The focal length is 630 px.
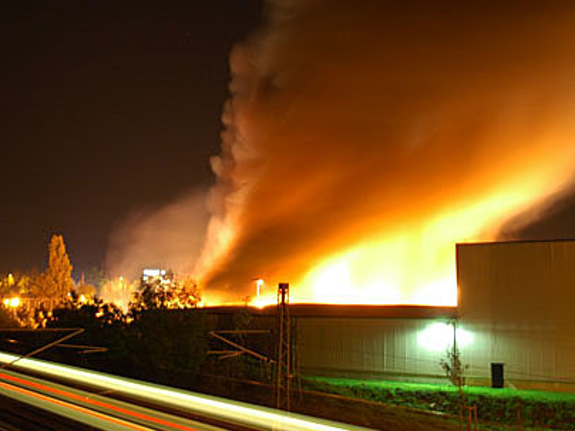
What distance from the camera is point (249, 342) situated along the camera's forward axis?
48443 millimetres

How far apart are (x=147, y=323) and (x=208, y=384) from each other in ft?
16.7

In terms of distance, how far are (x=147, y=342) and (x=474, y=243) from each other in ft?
69.0

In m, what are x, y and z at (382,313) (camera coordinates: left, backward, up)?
(-6.33, -43.00, -6.60)

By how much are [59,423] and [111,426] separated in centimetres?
374

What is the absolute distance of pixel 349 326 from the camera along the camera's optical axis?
43.2m

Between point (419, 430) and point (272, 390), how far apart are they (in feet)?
35.7

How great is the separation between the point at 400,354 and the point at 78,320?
833 inches

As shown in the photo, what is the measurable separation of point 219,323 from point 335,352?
11.8 m

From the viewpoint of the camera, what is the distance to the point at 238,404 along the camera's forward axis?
18.1 metres

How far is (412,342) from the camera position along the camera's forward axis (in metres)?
40.6

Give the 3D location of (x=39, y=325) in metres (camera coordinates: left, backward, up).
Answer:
(20.73, -51.90, -9.17)

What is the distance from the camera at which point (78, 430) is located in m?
21.4

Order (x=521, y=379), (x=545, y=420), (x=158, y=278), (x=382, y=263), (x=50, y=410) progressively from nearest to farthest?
(x=50, y=410) < (x=545, y=420) < (x=521, y=379) < (x=158, y=278) < (x=382, y=263)

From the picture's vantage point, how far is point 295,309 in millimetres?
47812

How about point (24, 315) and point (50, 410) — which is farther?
point (24, 315)

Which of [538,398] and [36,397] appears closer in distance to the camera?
[36,397]

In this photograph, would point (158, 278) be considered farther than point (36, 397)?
Yes

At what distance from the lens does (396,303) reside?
48.9 m

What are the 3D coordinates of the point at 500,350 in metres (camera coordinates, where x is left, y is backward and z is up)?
(-12.55, -38.35, -7.99)

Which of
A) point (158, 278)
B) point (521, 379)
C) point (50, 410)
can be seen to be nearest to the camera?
point (50, 410)

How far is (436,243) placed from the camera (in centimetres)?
5586

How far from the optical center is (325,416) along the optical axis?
92.9 feet
